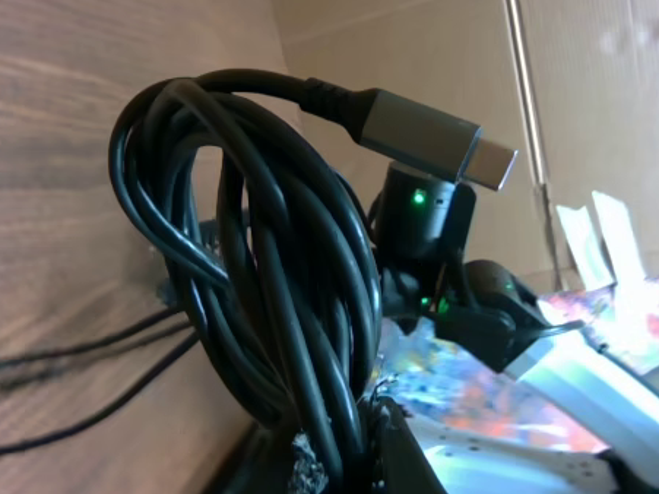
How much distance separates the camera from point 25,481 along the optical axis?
27.4cm

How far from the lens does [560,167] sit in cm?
88.1

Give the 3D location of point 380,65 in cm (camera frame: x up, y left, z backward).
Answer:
(35.3, -10.0, -91.7)

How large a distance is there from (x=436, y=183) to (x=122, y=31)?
12.78 inches

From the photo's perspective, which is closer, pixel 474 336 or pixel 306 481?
pixel 306 481

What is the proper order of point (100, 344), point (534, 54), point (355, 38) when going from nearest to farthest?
point (100, 344) < point (534, 54) < point (355, 38)

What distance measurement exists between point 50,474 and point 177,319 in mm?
169

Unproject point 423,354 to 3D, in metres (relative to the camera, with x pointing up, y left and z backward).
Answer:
(-0.237, -0.208, -1.041)

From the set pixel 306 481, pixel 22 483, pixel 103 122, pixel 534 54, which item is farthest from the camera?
pixel 534 54

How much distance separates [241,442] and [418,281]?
0.914 ft

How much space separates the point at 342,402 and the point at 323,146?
909 mm

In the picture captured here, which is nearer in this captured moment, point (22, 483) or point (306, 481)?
point (306, 481)

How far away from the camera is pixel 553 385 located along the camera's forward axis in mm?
371

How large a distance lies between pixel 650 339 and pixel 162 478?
936 mm

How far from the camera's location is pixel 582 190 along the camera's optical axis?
34.68 inches

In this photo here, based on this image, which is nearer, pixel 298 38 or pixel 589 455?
pixel 589 455

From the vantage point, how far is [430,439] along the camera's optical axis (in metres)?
0.43

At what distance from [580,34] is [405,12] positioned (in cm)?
32.1

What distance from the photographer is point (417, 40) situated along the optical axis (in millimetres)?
893

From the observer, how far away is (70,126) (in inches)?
14.15

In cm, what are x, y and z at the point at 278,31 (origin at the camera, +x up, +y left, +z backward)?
(42.5, 9.9, -94.1)

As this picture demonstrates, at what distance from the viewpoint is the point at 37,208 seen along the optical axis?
0.32 m

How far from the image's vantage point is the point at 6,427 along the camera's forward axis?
0.885 feet
